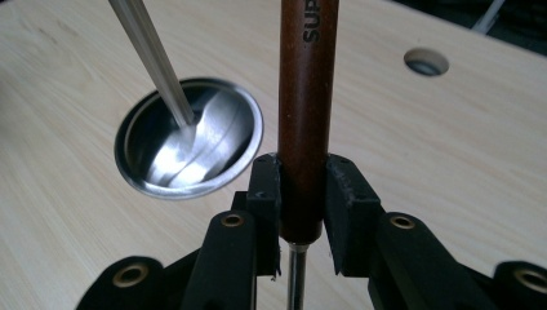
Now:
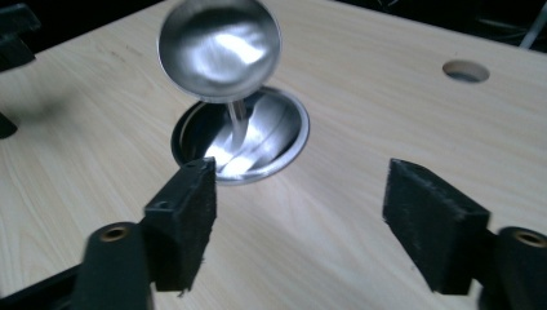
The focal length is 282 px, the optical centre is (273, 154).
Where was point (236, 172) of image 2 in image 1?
[185, 185]
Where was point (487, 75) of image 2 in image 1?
[446, 67]
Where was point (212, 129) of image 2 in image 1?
[159, 134]
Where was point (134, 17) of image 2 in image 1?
out of view
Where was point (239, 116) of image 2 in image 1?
[187, 121]
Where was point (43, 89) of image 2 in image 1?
out of view
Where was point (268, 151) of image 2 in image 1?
[220, 160]
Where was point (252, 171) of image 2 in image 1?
[201, 183]
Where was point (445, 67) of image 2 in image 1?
[406, 56]
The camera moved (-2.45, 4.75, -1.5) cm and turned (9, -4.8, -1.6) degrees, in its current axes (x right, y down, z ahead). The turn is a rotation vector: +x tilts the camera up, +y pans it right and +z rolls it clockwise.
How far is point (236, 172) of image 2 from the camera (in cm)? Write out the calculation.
Same point in image 1: (185, 185)
Lens distortion: small
Without the rotation = (185, 185) rotated by (-9, 4.8, 1.6) degrees = (207, 228)
Parallax in y = 228 − 172 = 56 px
Pixels from centre = 228 − 154 = 74 px
Depth = (focal length × move down − pixels from centre × move ahead) ÷ parallax = (282 × 4.75 − 74 × (-1.5)) ÷ 56 = (1339.5 − (-111)) ÷ 56 = 1450.5 ÷ 56 = 25.9 cm
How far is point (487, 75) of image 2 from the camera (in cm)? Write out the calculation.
Same point in image 1: (446, 67)
Lens distortion: small
Without the rotation = (446, 67) rotated by (-9, 4.8, 1.6) degrees = (475, 115)
Parallax in y = 115 − 75 = 40 px
Pixels from centre = 115 − 154 = -39 px
Depth = (focal length × move down − pixels from centre × move ahead) ÷ parallax = (282 × 4.75 − (-39) × (-1.5)) ÷ 40 = (1339.5 − 58.5) ÷ 40 = 1281 ÷ 40 = 32.0 cm
